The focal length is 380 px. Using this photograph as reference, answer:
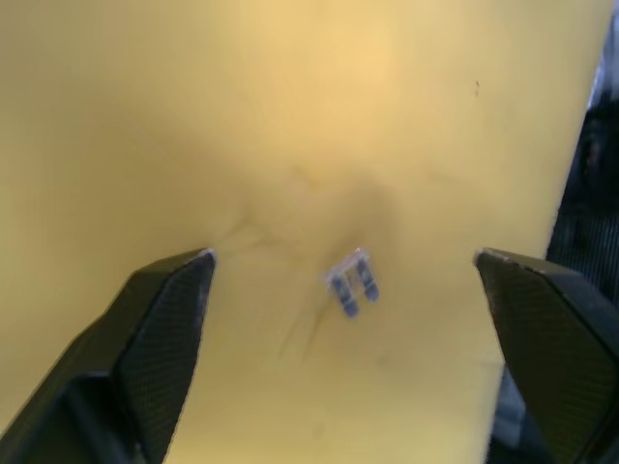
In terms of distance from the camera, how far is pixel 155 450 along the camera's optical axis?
66 millimetres

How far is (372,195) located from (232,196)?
0.161ft

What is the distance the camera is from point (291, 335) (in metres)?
0.113

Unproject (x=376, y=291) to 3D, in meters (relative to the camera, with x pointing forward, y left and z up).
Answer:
(0.129, -0.023, -0.021)

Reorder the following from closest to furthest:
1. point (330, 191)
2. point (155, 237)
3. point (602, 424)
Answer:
point (602, 424)
point (155, 237)
point (330, 191)

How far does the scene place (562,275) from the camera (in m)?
0.073

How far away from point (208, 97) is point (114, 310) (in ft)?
0.200

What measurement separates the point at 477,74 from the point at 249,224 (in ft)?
0.414

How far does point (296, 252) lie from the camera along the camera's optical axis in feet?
0.375

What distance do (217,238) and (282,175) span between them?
2.7cm

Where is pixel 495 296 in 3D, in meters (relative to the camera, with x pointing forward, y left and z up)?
(0.093, -0.046, -0.016)

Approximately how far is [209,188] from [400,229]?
0.224 feet

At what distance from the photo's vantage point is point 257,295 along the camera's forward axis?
0.108 metres

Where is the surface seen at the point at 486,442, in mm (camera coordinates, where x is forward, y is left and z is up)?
(163, -78, -92)

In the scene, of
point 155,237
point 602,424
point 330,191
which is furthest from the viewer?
point 330,191

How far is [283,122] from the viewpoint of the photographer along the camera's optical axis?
0.113 meters

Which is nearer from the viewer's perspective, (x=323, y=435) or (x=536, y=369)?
(x=536, y=369)

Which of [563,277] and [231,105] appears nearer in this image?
[563,277]

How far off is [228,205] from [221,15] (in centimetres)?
5.1

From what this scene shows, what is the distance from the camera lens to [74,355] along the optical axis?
0.191 ft

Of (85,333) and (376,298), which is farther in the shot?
(376,298)

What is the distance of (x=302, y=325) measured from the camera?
115 millimetres

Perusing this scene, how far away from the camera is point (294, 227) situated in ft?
0.375
